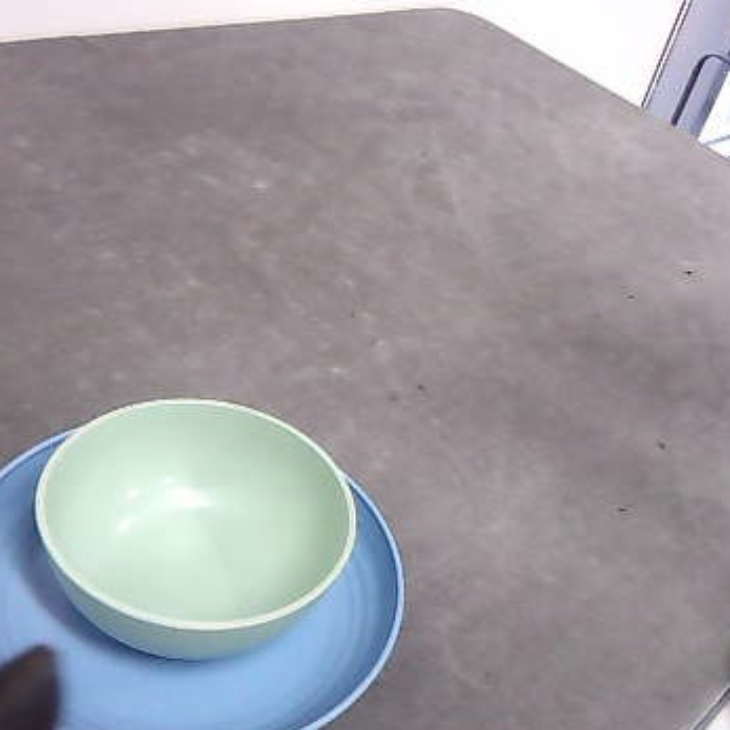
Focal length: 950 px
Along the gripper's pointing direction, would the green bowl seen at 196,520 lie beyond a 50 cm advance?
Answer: no
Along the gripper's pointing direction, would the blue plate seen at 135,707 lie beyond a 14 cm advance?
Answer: yes
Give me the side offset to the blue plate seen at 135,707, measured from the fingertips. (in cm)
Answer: It's 11.1 cm left.
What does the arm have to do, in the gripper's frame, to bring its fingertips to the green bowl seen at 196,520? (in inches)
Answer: The gripper should go 4.0 in left, 5.3 in down and 12.7 in forward.
